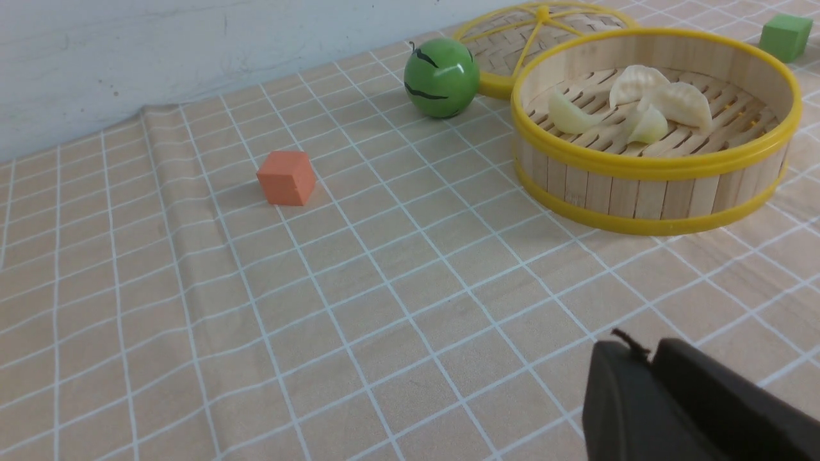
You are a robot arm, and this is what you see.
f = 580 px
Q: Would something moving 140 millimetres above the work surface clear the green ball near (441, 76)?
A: yes
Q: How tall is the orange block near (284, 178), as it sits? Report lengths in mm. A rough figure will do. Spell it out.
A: thirty-eight millimetres
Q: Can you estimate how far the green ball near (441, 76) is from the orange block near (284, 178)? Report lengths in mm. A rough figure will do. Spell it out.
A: one hundred eighty-one millimetres
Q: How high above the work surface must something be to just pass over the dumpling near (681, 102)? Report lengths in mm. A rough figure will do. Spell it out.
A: fifty-nine millimetres
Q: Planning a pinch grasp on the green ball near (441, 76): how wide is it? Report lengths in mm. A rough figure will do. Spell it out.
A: seventy-five millimetres
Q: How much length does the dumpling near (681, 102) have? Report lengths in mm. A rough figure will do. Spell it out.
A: forty-nine millimetres
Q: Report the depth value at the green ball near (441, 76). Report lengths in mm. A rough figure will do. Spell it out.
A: five hundred fifty-eight millimetres
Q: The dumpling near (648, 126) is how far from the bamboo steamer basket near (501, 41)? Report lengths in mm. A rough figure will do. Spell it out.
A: two hundred fifty millimetres
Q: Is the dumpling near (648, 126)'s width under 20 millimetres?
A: no
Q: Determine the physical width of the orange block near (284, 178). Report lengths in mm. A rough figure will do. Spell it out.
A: fifty-two millimetres
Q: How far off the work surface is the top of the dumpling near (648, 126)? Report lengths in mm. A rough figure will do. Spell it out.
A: fifty-two millimetres
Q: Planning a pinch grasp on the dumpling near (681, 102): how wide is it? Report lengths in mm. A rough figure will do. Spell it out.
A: thirty-one millimetres
